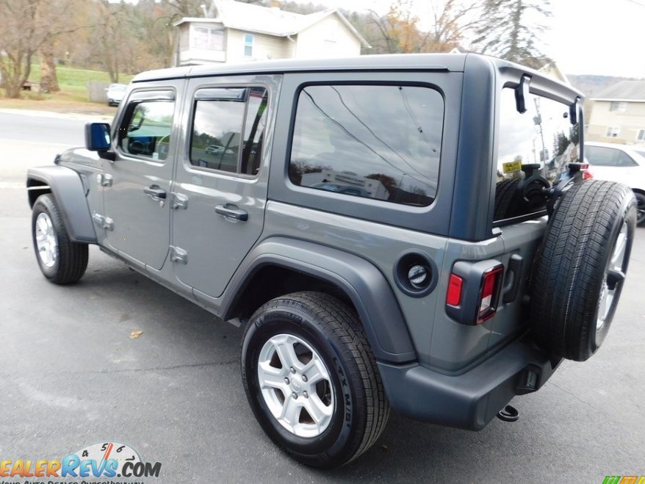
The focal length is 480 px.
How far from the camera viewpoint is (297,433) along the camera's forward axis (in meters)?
2.45

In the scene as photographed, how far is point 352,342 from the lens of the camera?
7.06ft

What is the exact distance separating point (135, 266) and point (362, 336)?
2.28 m

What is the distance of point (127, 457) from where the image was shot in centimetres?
245

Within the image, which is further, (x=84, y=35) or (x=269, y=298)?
(x=84, y=35)

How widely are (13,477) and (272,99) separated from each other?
7.53 feet

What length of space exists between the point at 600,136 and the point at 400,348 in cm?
5838

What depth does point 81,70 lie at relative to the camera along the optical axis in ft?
180

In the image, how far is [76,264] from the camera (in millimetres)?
4365

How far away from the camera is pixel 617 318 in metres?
4.80

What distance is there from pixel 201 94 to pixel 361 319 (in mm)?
1893

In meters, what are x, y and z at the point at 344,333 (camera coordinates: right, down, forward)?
(0.10, 0.42, 2.17)

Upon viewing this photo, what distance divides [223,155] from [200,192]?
0.28 m

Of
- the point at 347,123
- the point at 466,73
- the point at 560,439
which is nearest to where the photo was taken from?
the point at 466,73

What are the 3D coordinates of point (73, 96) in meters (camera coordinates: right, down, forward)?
(-18.43, -10.74, 35.25)

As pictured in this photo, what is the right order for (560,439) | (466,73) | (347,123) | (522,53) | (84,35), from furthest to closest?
(84,35) → (522,53) → (560,439) → (347,123) → (466,73)

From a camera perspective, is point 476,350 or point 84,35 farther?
point 84,35

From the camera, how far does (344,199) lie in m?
2.27

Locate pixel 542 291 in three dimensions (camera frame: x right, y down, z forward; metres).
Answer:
(1.02, 0.23, 2.21)

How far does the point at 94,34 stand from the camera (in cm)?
3526

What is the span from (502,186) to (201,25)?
36.5 m

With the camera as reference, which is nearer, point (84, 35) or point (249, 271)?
point (249, 271)

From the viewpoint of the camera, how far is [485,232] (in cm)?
194
